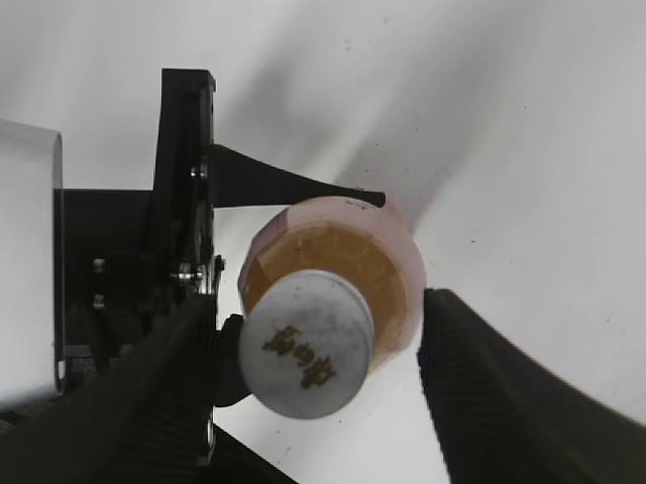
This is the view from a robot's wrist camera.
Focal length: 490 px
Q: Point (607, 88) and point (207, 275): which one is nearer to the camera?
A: point (207, 275)
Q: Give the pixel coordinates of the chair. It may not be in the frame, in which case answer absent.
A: absent
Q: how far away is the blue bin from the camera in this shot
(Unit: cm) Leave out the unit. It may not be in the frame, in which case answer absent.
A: absent
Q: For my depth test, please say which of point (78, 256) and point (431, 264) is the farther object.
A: point (431, 264)
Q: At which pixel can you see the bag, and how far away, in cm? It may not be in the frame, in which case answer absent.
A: absent
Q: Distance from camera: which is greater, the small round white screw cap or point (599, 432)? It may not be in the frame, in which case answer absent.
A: small round white screw cap
